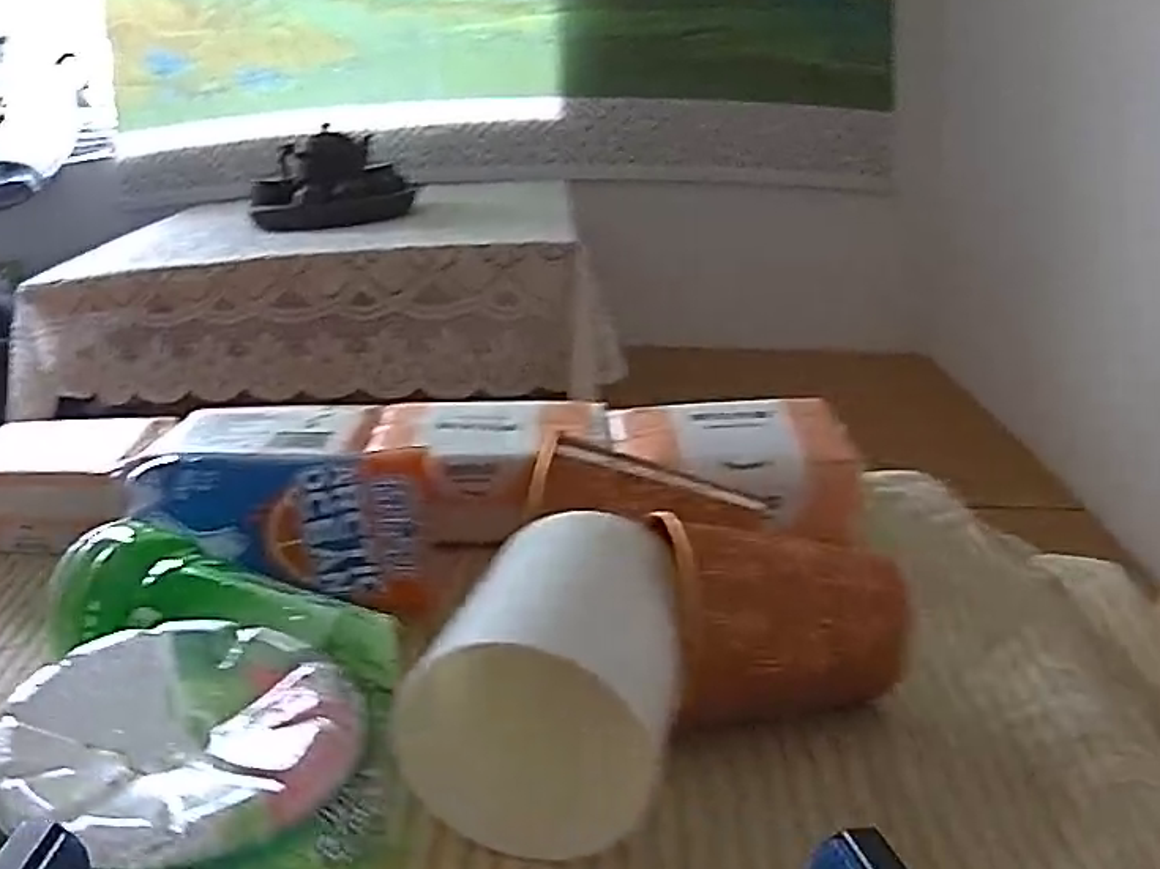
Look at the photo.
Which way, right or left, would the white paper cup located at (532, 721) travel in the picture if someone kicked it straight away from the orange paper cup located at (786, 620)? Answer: left
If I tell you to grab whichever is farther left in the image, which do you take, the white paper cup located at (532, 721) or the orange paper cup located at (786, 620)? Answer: the white paper cup
